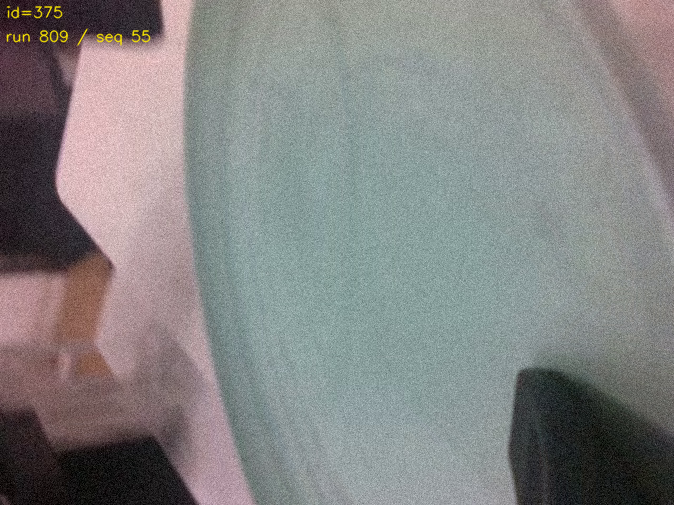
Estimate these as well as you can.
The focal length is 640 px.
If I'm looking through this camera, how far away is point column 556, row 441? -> 0.10 m
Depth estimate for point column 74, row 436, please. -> 1.28 m
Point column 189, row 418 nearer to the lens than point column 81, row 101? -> No
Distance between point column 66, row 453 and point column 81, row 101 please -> 0.80 m
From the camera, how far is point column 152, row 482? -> 1.23 m
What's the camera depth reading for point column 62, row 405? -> 1.35 m
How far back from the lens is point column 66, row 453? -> 1.24 m
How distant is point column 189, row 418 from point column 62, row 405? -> 0.32 m
